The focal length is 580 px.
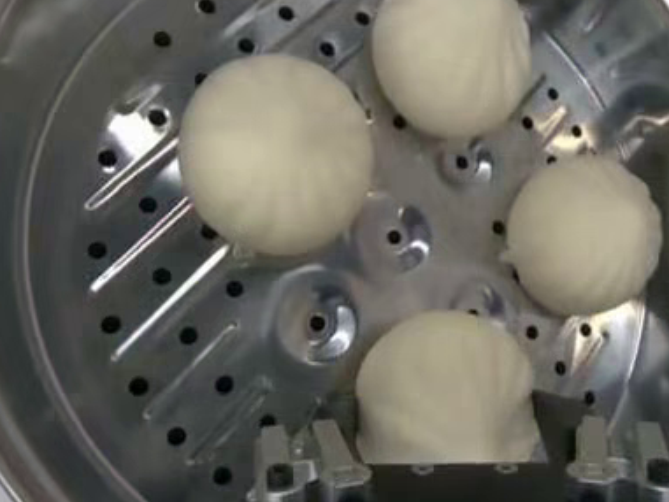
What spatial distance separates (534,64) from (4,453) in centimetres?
26.5

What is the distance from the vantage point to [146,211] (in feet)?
0.785

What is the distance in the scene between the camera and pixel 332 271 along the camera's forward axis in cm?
24.9

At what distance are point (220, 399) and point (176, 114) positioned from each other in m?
0.115

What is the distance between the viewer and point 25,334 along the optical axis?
0.667 ft

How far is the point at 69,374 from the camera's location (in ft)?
0.708

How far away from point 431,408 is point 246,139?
11.9 cm

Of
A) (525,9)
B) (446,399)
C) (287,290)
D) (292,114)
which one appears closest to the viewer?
(292,114)

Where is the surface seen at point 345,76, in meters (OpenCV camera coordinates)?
(0.006, -0.079, 0.267)

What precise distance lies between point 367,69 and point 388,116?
24 mm

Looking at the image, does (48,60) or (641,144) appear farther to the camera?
(641,144)

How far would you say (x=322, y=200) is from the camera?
0.659 ft

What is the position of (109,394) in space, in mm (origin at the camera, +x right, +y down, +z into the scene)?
(-80, 52, 221)

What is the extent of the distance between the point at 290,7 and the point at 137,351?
0.528ft

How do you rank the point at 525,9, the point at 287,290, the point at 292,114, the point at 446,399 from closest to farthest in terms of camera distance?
the point at 292,114
the point at 446,399
the point at 287,290
the point at 525,9

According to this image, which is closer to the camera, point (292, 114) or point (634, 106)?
point (292, 114)

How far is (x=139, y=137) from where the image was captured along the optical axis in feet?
0.798

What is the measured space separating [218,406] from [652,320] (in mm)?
201

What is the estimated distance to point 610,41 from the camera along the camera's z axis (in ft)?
0.848

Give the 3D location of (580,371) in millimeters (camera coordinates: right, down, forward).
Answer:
(117, 57, 259)

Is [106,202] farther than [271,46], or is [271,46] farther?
[271,46]

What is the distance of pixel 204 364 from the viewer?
232 mm

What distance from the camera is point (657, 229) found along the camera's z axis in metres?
0.229
